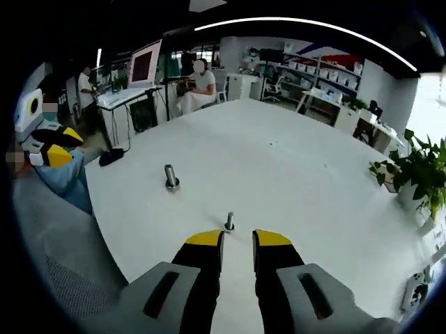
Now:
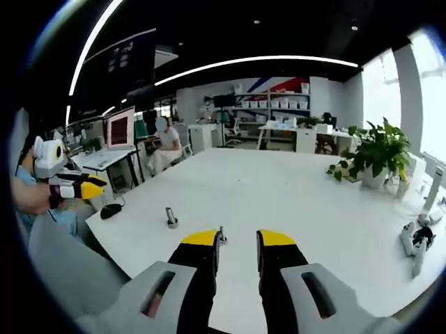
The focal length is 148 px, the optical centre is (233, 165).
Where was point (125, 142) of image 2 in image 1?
[145, 78]
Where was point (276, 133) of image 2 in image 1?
[317, 102]
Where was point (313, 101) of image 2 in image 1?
[363, 84]
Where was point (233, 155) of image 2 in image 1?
[269, 113]
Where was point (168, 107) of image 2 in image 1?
[210, 53]
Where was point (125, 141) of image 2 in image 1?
[145, 78]
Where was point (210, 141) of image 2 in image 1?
[248, 92]
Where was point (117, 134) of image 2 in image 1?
[140, 70]
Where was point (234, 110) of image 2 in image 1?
[279, 67]
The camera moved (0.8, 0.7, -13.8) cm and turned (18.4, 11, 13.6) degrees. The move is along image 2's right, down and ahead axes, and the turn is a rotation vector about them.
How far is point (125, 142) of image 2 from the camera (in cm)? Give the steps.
Same point in image 1: (145, 78)
Lens distortion: too large to triangulate
Depth by eye: about 68.9 cm
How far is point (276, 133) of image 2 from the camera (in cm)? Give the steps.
Same point in image 1: (317, 102)
Lens distortion: too large to triangulate
Depth by eye: about 504.8 cm
